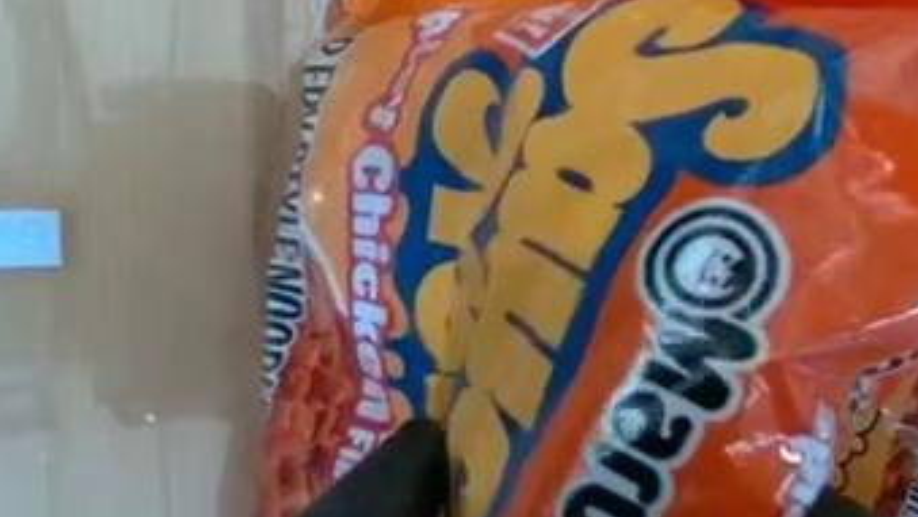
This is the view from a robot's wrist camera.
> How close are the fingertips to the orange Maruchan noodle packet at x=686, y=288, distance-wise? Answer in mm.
46 mm
